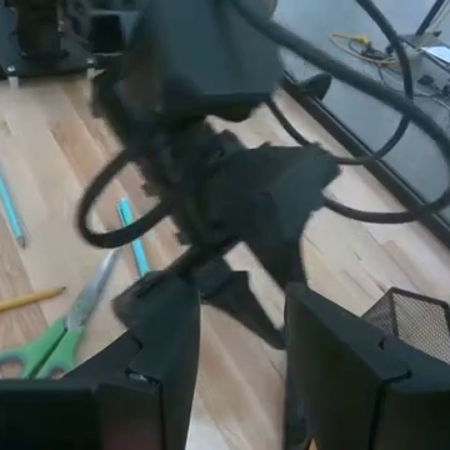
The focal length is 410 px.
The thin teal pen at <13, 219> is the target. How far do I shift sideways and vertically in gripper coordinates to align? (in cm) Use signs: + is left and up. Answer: (20.3, -7.9)
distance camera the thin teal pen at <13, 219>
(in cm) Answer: 40.5
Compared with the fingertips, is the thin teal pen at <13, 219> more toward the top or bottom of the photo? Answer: top
